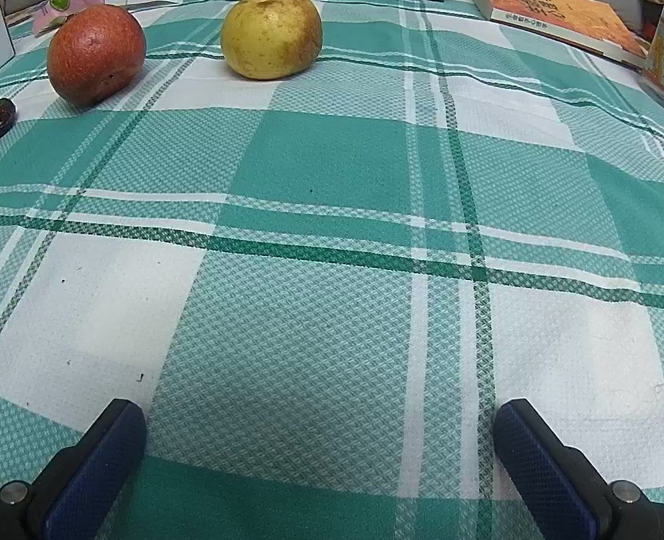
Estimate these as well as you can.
Input: Depth to the point at x=620, y=235, please. In centimeters, please. A rough figure will do.
Output: 16 centimeters
Input: closest to cam between the point at x=118, y=128 and the point at x=94, y=241?
Output: The point at x=94, y=241
Input: Depth comparison between the book located at x=552, y=16 and the point at x=101, y=447: which is farther?
Output: The book located at x=552, y=16
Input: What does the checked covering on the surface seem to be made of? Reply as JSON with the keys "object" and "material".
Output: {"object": "checked covering", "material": "woven fabric"}
Input: Between the point at x=444, y=5 and the point at x=118, y=128, what's the distance in centimeters? A rough figure will do.
Output: 37 centimeters
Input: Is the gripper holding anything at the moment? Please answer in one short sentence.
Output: No, the gripper is open with nothing between its fingers.
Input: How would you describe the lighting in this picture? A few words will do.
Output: Bright and fairly even
